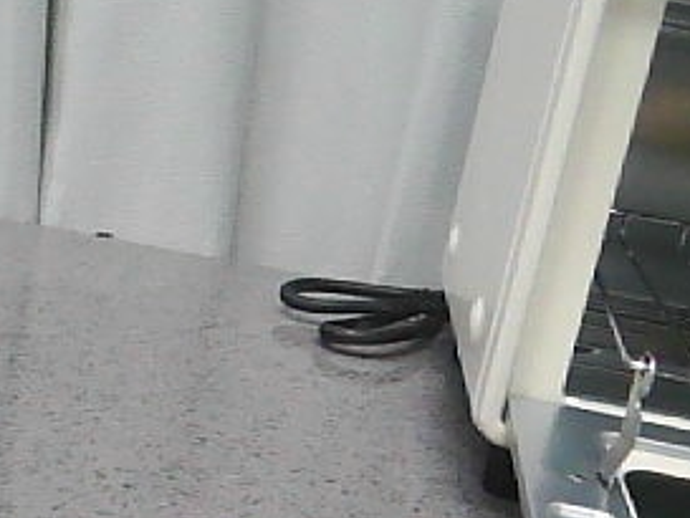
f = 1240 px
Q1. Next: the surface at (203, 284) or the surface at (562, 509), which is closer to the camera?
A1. the surface at (562, 509)

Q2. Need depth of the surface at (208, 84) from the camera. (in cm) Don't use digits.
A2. sixty-six centimetres

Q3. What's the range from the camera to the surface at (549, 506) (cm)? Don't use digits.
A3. thirty-four centimetres

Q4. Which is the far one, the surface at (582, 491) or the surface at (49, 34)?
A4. the surface at (49, 34)

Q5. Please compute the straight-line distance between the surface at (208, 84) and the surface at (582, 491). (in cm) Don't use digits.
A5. thirty-seven centimetres

